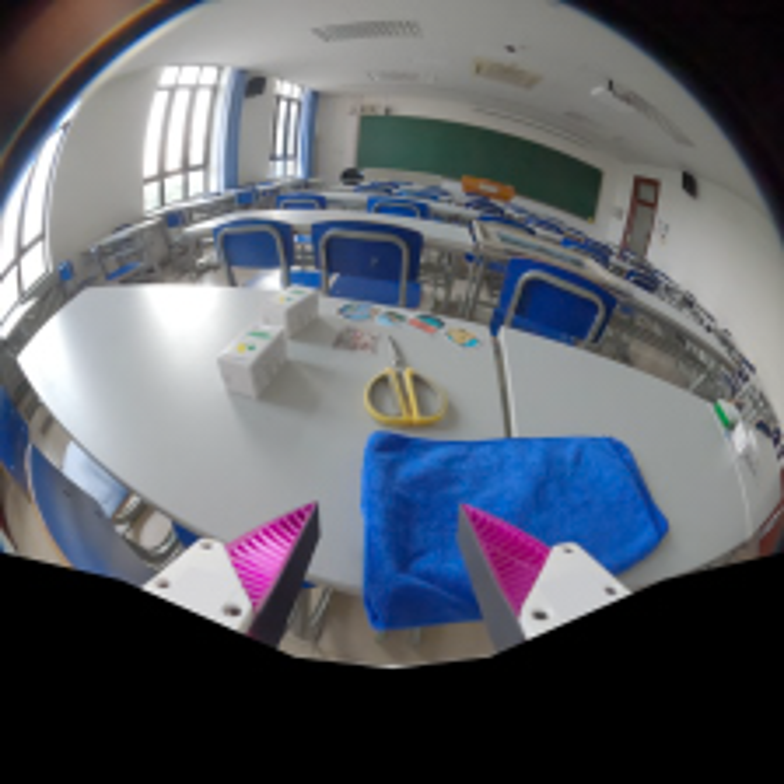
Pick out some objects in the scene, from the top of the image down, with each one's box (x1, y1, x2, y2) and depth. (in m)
green chalkboard: [357, 116, 602, 220], 4.672 m
blue chair: [368, 196, 430, 220], 1.644 m
blue chair: [214, 217, 322, 287], 0.945 m
blue chair: [312, 220, 424, 308], 0.974 m
blue chair: [490, 259, 616, 346], 0.831 m
white box: [262, 287, 318, 336], 0.363 m
colorful sticker: [340, 301, 378, 322], 0.448 m
colorful sticker: [410, 315, 444, 336], 0.444 m
white box: [217, 326, 287, 399], 0.267 m
colorful sticker: [444, 329, 480, 346], 0.424 m
colorful sticker: [332, 329, 378, 354], 0.393 m
yellow-handled scissors: [364, 336, 448, 427], 0.328 m
blue towel: [360, 430, 668, 630], 0.223 m

